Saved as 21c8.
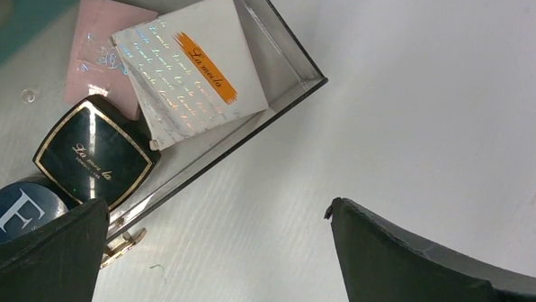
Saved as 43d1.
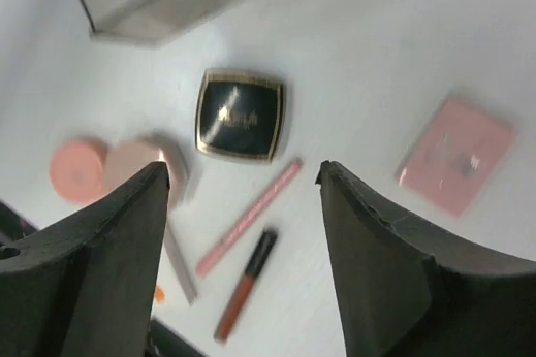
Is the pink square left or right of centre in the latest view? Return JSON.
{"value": "right"}
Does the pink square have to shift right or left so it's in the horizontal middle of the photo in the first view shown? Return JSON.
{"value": "right"}
